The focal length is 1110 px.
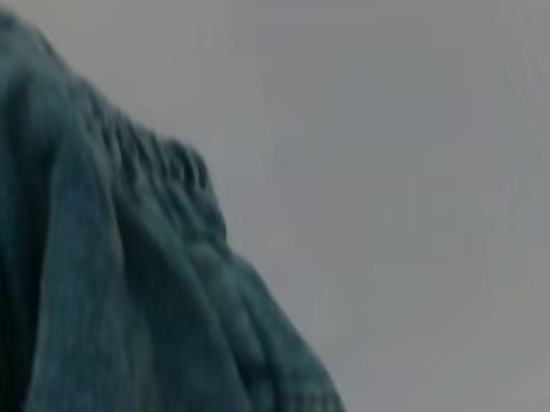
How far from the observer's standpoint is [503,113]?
0.48 metres

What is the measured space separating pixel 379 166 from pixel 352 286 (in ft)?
0.22

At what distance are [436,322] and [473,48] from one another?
0.456 feet

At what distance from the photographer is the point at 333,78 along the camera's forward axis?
0.51m

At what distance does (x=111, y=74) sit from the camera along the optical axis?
555 millimetres

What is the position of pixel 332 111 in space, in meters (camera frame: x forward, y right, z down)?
(0.516, 0.026, -0.044)

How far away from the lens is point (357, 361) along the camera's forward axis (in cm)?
56.5

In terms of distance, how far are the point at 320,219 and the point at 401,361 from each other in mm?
83

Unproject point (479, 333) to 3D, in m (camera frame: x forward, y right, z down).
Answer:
(0.528, 0.098, 0.062)

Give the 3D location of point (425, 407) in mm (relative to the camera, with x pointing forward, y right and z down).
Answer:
(556, 76, 102)

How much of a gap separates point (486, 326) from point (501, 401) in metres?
0.04

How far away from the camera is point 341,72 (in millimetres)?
507

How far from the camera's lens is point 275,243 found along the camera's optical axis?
0.56 m

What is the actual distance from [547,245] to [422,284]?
0.07 metres

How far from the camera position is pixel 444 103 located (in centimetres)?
49.1

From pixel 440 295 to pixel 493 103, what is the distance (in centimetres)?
10.2

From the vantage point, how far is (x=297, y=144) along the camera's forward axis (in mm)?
531

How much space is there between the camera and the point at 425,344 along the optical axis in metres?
0.54
